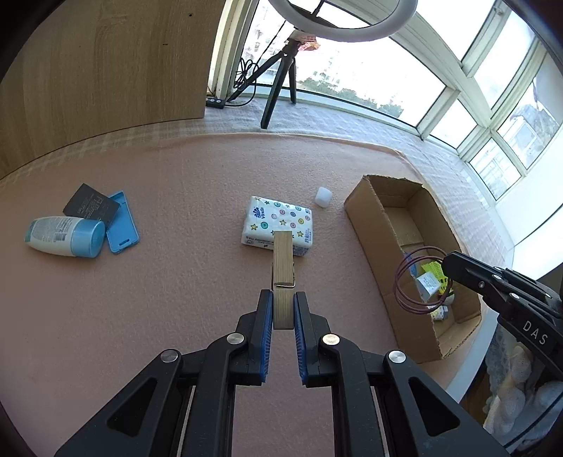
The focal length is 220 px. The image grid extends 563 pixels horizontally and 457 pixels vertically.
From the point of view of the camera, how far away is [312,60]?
428mm

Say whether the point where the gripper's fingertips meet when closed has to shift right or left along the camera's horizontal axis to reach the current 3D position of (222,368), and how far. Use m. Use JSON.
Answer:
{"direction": "left", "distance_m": 0.020}

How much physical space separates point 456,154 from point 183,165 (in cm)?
164.8

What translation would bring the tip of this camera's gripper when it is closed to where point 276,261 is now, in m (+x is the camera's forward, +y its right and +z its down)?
(-0.007, -0.004, -0.023)

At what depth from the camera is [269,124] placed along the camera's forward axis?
0.384 m

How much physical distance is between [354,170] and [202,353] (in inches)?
15.41

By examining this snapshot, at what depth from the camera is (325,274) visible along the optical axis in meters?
0.244

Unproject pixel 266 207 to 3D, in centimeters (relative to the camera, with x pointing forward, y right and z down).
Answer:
(23.1, -1.8, -3.5)

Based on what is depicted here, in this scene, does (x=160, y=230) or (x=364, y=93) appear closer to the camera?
(x=160, y=230)

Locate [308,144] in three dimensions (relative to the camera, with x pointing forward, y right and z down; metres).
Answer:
(0.376, 0.046, -0.178)

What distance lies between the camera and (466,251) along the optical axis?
399 millimetres

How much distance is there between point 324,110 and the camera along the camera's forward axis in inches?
20.42

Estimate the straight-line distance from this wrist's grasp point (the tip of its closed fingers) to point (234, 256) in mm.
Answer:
105

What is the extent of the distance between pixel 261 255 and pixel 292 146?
0.738 ft

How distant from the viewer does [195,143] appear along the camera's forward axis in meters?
0.291

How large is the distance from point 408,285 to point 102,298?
1.040ft

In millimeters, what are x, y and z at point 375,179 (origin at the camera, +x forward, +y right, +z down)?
(279, 131, -86)

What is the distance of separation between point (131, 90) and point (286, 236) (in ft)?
1.193

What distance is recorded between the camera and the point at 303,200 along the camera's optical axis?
293 millimetres

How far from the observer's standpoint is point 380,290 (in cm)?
25.2

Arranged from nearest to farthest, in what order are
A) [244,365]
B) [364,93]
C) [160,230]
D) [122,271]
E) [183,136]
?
[244,365]
[122,271]
[160,230]
[183,136]
[364,93]

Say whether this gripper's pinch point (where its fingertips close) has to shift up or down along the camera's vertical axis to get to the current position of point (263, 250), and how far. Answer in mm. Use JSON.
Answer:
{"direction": "up", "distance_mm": 23}

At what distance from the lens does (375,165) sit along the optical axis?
424 millimetres

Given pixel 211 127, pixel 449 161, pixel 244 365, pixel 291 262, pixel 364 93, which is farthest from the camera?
pixel 449 161

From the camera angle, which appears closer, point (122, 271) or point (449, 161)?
point (122, 271)

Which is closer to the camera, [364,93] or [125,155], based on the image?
[125,155]

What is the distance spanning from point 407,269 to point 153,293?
259 mm
